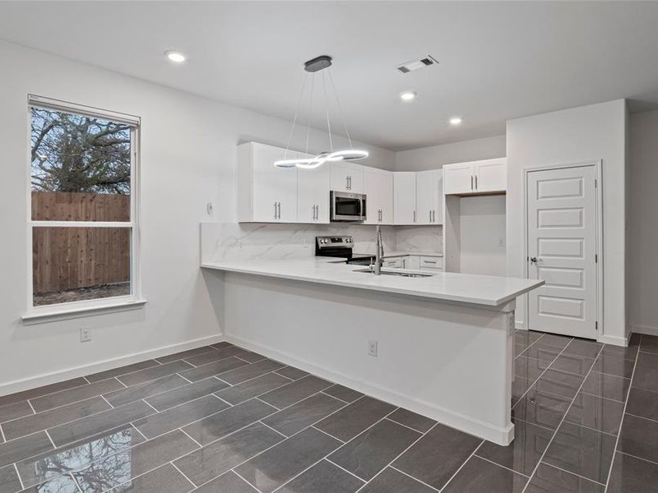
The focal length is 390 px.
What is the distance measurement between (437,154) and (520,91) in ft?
7.86

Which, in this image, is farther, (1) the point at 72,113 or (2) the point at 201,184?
(2) the point at 201,184

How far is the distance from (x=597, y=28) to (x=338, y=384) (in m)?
3.12

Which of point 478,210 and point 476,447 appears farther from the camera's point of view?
point 478,210

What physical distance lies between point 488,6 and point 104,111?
121 inches

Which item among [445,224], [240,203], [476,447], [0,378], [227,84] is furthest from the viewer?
[445,224]

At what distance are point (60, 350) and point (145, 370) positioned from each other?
2.18 feet

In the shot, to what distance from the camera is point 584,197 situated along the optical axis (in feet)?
14.0

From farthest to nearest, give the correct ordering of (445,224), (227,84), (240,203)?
(445,224)
(240,203)
(227,84)

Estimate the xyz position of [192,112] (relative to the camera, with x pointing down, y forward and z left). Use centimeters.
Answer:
(-136, 391, 138)

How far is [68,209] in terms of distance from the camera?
3199mm

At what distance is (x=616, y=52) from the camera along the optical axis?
2967 millimetres

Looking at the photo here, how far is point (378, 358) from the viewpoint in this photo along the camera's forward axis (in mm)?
2763

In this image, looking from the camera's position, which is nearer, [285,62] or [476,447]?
[476,447]

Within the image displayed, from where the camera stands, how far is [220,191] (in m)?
4.15

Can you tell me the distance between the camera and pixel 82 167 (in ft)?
10.8

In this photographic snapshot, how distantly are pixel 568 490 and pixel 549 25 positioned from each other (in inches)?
108

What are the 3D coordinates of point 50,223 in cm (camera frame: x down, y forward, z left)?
(-18, 308, 222)

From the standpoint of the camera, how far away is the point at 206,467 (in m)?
1.97

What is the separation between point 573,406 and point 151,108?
13.9ft

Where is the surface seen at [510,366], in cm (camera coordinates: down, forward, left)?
(70, 226, -107)

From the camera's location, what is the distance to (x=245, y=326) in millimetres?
3958

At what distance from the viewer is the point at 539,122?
14.7 ft
